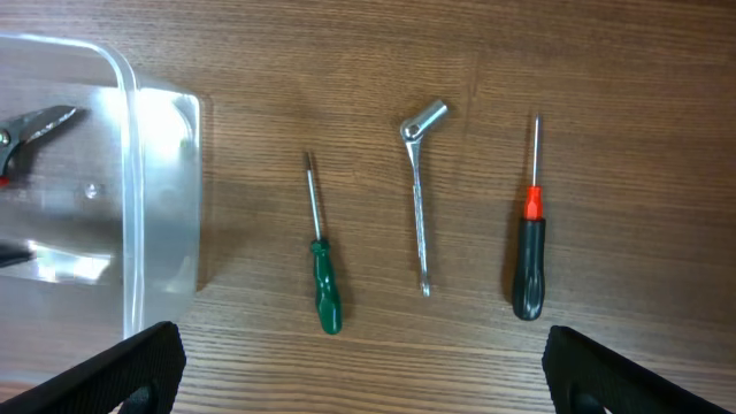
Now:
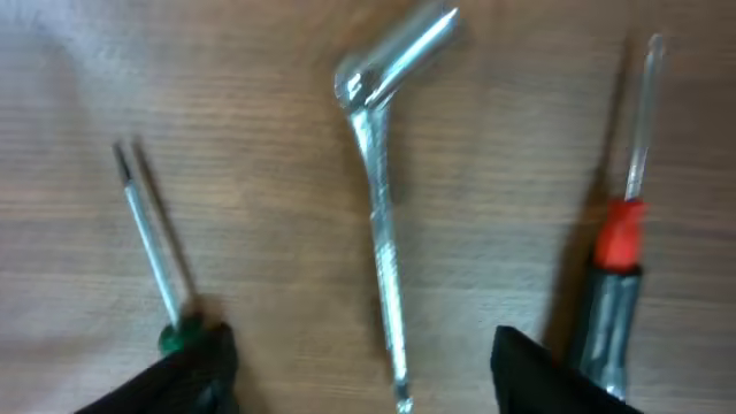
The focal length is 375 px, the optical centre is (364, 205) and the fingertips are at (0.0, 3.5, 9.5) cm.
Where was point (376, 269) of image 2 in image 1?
[415, 216]
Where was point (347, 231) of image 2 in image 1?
[402, 198]
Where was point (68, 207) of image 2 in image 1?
[278, 179]
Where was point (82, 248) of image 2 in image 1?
[279, 200]
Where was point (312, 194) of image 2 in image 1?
[386, 179]
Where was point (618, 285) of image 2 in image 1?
[532, 227]
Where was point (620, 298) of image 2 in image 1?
[535, 233]
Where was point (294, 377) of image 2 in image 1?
[369, 278]
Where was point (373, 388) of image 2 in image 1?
[410, 288]
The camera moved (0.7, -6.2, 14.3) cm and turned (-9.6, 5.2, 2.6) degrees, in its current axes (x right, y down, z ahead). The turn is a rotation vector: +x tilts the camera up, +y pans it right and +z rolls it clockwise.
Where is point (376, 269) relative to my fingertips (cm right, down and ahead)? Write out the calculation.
In image 1: (415, 216)
Lens distortion: small
Without the rotation = (415, 216) rotated by (9.6, -5.2, -2.6) degrees = (380, 151)
Disparity in y = 151 - 269 = -118 px
Pixels from centre = 151 - 205 = -54 px
Depth = (focal length * move down - pixels from centre * move ahead) / disparity = (375 * (-6.2) - (-54) * 14.3) / (-118) = (-2325 - (-772.2)) / (-118) = -1552.8 / (-118) = 13.2 cm
Right of the camera = (x - centre x) * depth / focal length = (376 - 364) * 13.2 / 375 = 0.4 cm
Down from the camera = (y - centre y) * depth / focal length = (269 - 205) * 13.2 / 375 = 2.3 cm
Offset = (right, down, depth) - fingertips = (0.4, 2.3, 13.2) - (0.0, 3.5, 9.5) = (0.4, -1.2, 3.7) cm
Would the fingertips close on that exact spot? no
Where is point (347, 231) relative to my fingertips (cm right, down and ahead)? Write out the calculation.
In image 1: (402, 198)
Lens distortion: small
Without the rotation = (402, 198) rotated by (9.6, -5.2, -2.6) degrees = (366, 134)
Disparity in y = 134 - 231 = -97 px
Pixels from centre = 134 - 205 = -71 px
Depth = (focal length * move down - pixels from centre * move ahead) / disparity = (375 * (-6.2) - (-71) * 14.3) / (-97) = (-2325 - (-1015.3)) / (-97) = -1309.7 / (-97) = 13.5 cm
Right of the camera = (x - centre x) * depth / focal length = (347 - 364) * 13.5 / 375 = -0.6 cm
Down from the camera = (y - centre y) * depth / focal length = (231 - 205) * 13.5 / 375 = 0.9 cm
Offset = (right, down, depth) - fingertips = (-0.6, 0.9, 13.5) - (0.0, 3.5, 9.5) = (-0.6, -2.6, 4.0) cm
Would the fingertips close on that exact spot? no
